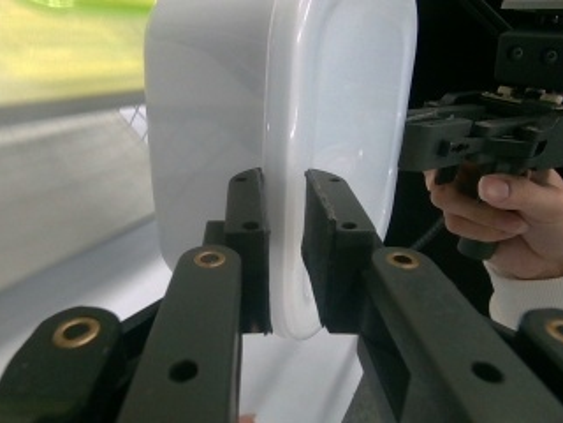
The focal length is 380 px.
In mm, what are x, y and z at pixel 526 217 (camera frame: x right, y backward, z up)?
(151, -243, -4)

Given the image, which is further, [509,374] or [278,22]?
[278,22]

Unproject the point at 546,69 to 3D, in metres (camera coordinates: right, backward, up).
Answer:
(0.151, -0.227, 0.081)

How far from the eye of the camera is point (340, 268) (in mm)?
85

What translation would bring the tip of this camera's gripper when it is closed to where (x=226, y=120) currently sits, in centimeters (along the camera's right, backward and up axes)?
(-1.9, -3.5, 2.9)

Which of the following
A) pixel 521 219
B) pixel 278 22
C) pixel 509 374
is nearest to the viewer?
pixel 509 374

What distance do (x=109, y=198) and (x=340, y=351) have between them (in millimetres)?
332

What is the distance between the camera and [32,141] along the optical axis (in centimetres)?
37.6

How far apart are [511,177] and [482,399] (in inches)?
7.84

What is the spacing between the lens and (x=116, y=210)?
0.388m

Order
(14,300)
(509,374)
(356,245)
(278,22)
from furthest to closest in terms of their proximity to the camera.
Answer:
(14,300)
(278,22)
(356,245)
(509,374)

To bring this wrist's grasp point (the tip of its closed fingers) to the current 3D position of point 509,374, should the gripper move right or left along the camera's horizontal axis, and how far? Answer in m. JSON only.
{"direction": "right", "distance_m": 0.032}

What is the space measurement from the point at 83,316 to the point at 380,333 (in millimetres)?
55

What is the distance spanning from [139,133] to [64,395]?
1.577 feet

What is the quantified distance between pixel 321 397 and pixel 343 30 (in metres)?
0.391

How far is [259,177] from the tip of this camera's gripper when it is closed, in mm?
12

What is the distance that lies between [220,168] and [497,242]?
213 millimetres

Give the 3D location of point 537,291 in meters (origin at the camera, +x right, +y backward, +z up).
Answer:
(0.188, -0.292, -0.059)

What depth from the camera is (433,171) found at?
0.259 metres

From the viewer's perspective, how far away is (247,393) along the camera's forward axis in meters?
0.372

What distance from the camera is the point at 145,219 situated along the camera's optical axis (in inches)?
15.98

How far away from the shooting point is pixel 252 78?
0.125m

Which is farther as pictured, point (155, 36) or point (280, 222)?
point (155, 36)

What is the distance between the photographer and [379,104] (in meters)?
0.181

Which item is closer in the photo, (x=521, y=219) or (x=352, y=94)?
(x=352, y=94)

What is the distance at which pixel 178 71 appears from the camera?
0.151 meters

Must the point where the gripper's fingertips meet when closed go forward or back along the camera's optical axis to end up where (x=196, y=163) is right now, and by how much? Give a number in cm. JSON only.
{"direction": "forward", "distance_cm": 5.2}
